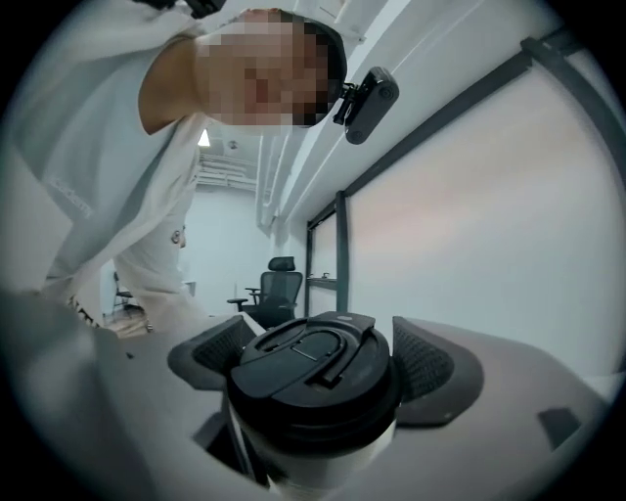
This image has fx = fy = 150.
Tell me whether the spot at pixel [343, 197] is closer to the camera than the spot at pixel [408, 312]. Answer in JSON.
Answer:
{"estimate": false}
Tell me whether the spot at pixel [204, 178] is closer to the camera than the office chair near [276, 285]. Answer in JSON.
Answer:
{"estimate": false}
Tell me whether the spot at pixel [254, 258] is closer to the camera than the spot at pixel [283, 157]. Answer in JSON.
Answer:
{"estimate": false}
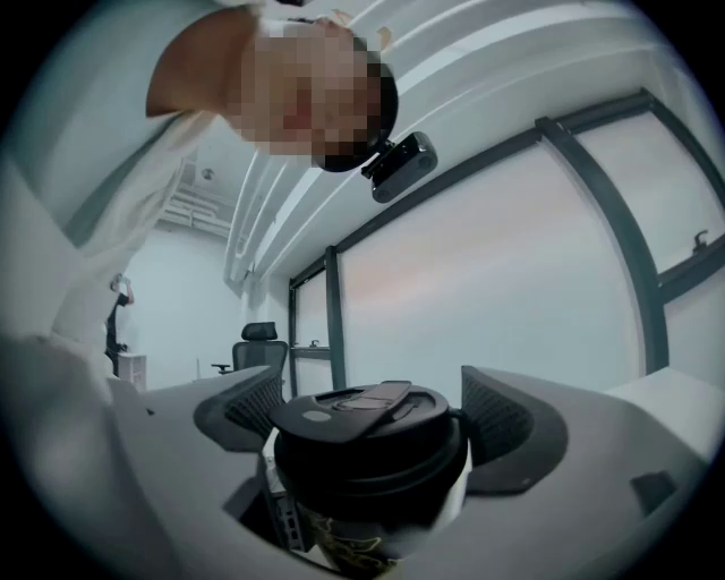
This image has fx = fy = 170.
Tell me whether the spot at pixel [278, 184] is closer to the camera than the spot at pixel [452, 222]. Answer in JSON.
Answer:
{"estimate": false}
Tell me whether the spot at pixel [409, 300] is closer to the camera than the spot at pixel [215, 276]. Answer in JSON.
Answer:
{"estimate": true}
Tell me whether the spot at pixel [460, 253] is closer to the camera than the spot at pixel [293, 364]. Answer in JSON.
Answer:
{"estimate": true}
